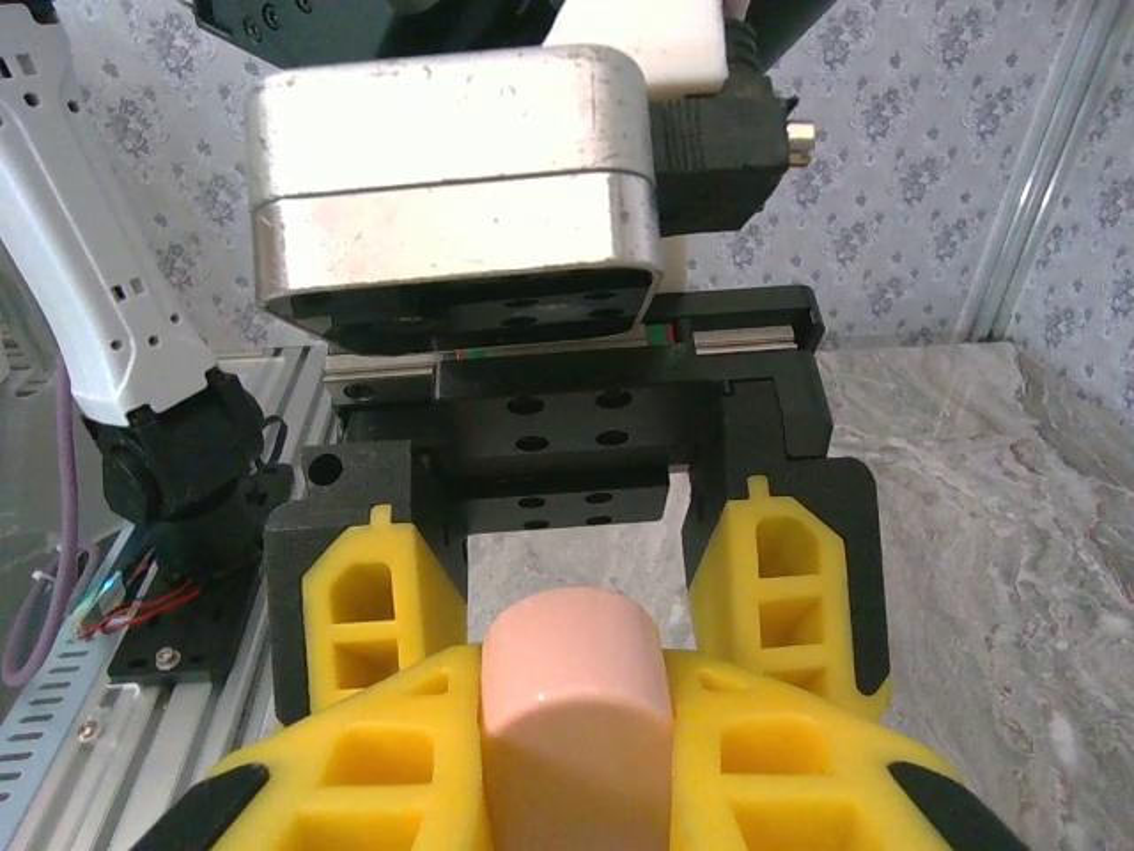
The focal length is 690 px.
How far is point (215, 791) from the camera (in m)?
0.060
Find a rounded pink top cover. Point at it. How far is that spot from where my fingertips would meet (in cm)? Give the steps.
Where the fingertips would meet: at (577, 688), depth ≈ 9.3 cm
Rounded pink top cover: at (576, 681), depth ≈ 7.0 cm
Forward = object depth − fingertip depth = 7.0 − 9.3 = -2.3 cm
Right of the fingertips ≈ 0.0 cm
Down from the fingertips ≈ -1.0 cm
Total distance = √(forward² + right² + down²) = √((-2.3)² + 0.0² + (-1.0)²) = 2.5 cm
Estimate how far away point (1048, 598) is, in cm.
46.5
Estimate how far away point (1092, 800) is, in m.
0.357
